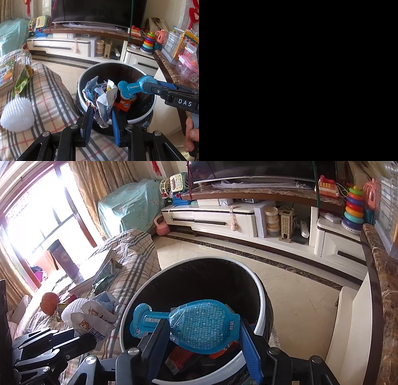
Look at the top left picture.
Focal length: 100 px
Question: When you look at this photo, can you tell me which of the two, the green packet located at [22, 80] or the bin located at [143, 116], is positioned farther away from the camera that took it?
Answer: green packet

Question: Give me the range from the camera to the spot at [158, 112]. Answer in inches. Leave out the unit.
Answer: 22.1

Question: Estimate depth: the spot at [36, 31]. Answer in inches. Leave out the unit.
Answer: 44.6

